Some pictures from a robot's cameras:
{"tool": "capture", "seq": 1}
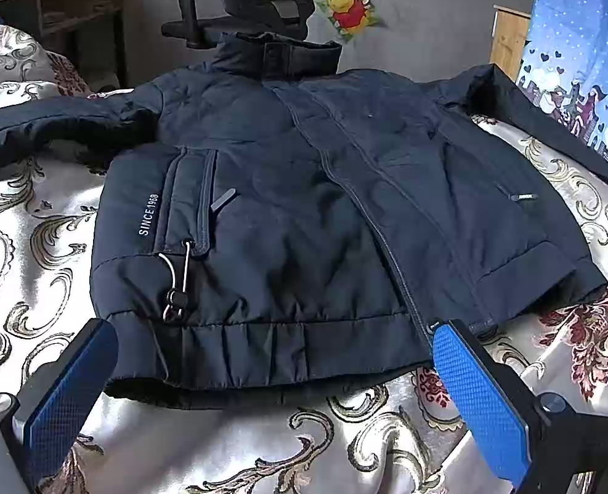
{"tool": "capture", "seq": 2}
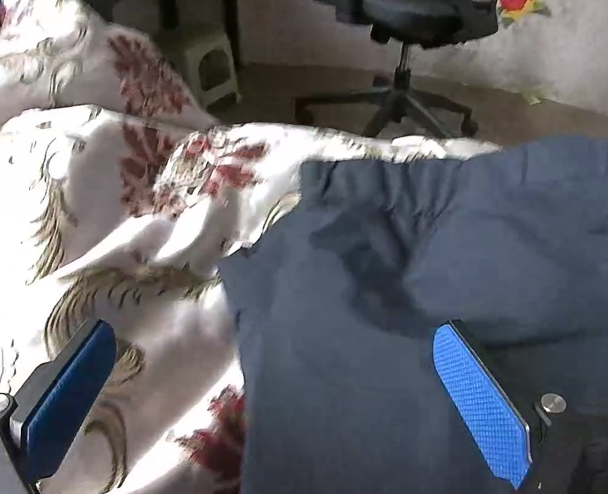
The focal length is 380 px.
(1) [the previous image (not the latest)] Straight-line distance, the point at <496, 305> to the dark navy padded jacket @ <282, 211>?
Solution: About 0.179 m.
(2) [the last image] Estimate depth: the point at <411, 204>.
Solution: It's about 0.205 m away.
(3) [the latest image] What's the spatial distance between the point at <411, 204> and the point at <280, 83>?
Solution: I'd say 1.424 m.
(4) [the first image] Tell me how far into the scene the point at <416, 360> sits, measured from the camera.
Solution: It's roughly 0.245 m from the lens.
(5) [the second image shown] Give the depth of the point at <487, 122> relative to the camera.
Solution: 1.360 m, roughly.
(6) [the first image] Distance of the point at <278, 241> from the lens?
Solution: The camera is 0.261 m from the point at <278, 241>.
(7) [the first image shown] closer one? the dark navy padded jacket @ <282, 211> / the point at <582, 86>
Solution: The dark navy padded jacket @ <282, 211> is nearer.
